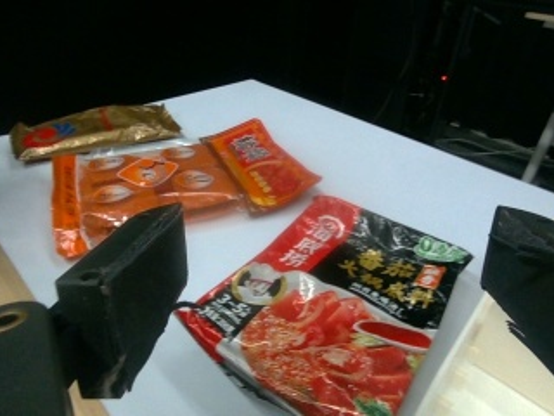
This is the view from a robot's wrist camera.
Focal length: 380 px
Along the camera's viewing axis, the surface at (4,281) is 31.8 cm out.
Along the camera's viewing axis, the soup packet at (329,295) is 26.9 cm out.
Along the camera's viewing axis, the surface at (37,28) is 97.6 cm out.
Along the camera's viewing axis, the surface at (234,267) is 32.5 cm out.
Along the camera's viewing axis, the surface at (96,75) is 113.0 cm out.
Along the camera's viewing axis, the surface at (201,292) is 30.1 cm out.
